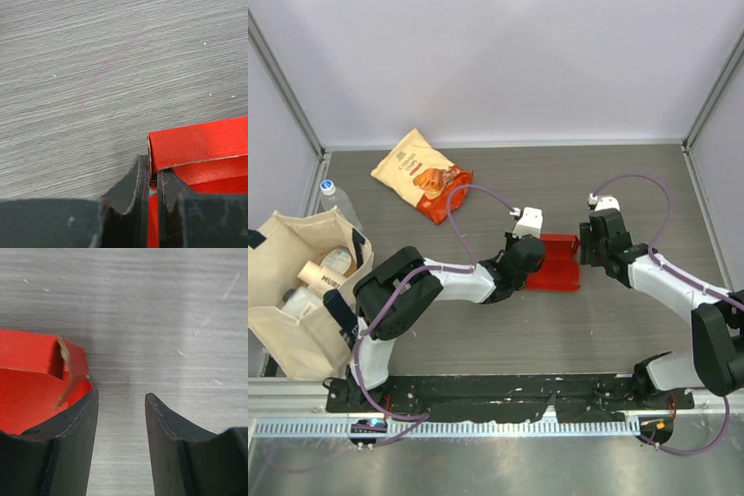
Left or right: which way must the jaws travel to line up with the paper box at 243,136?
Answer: right
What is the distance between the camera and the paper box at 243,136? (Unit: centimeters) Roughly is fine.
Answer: approximately 12 centimeters
